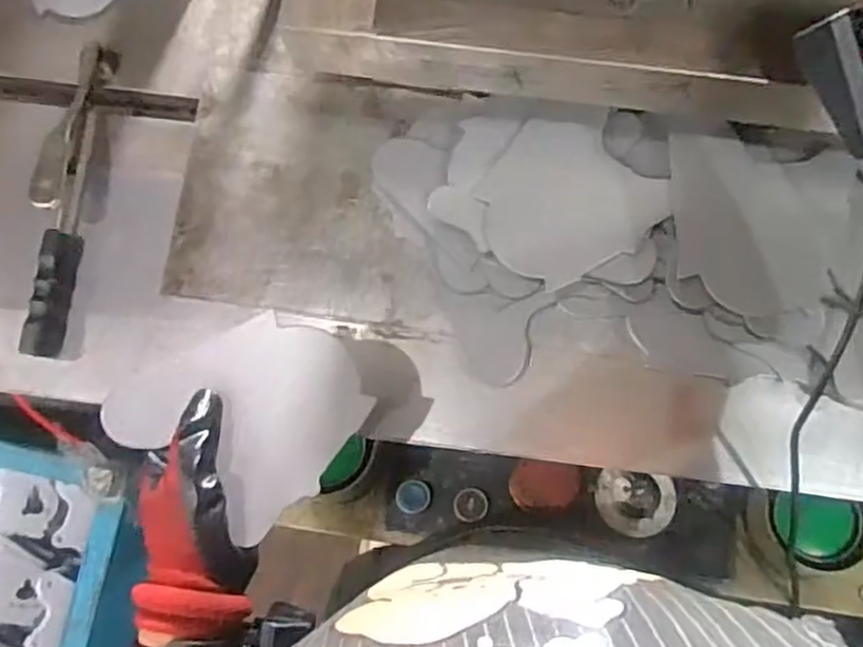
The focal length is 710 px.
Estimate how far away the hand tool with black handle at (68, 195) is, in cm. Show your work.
Opposite edges: (90, 44), (30, 355)
Physical span: about 25.2 cm
Span in the image = sqrt((90 - 30)^2 + (355 - 44)^2) = 317 px
Depth = focal length * physical span / span in the image = 710 * 25.2 / 317 = 56.4 cm
